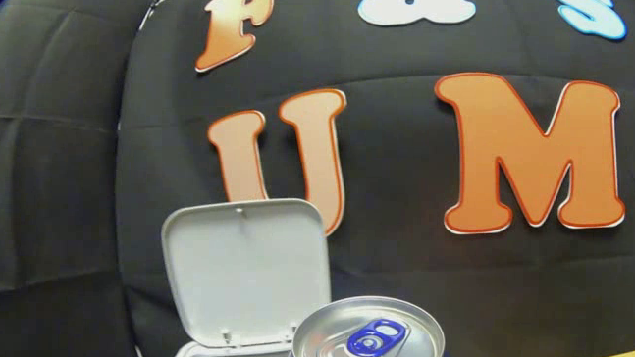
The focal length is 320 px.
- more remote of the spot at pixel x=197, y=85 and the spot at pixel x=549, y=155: the spot at pixel x=197, y=85
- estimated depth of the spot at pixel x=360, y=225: 56 cm
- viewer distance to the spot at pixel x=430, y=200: 51 cm
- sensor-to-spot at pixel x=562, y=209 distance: 42 cm
